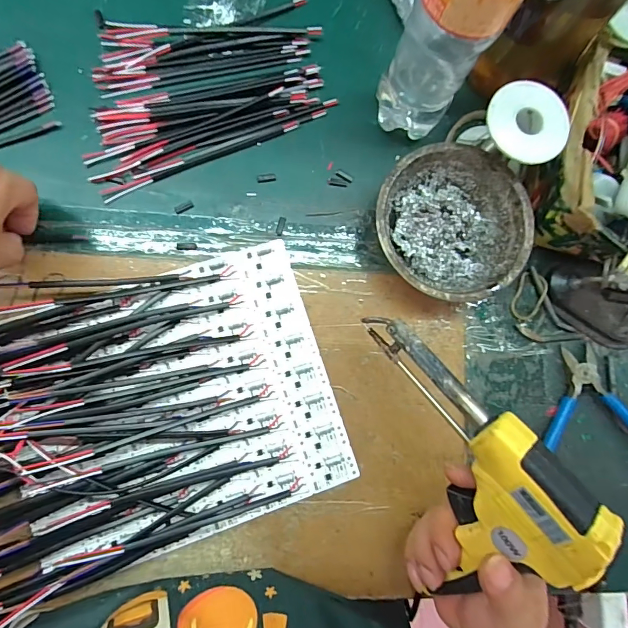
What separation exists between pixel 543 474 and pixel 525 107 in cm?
26.9

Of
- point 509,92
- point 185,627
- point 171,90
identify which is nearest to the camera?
point 185,627

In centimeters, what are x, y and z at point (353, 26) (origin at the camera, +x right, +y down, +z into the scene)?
(3.6, -26.5, 37.8)

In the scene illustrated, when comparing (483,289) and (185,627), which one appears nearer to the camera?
(185,627)

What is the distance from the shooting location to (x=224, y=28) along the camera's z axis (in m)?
0.360

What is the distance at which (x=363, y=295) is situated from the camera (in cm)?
34.9

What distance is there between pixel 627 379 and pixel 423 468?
20.2cm

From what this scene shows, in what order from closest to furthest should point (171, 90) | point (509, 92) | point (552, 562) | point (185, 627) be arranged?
point (552, 562) → point (185, 627) → point (509, 92) → point (171, 90)

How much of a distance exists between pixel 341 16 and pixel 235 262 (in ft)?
0.823

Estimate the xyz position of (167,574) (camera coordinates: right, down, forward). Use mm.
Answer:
(-109, 194, 305)

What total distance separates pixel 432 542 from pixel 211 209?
302mm

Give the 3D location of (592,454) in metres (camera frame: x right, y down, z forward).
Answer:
(0.243, 0.123, 0.357)

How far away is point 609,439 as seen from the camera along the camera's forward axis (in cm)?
35.9

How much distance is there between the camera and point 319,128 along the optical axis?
0.364 metres

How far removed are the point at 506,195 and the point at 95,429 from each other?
14.77 inches

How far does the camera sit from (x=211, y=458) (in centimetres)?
31.9

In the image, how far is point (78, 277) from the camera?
0.322 meters

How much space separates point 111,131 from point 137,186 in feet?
0.160

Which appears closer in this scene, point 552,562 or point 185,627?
point 552,562

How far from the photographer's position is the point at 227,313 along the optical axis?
0.332m

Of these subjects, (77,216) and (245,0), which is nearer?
(77,216)

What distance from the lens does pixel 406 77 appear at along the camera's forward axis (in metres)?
0.357

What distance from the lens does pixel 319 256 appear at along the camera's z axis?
351 mm
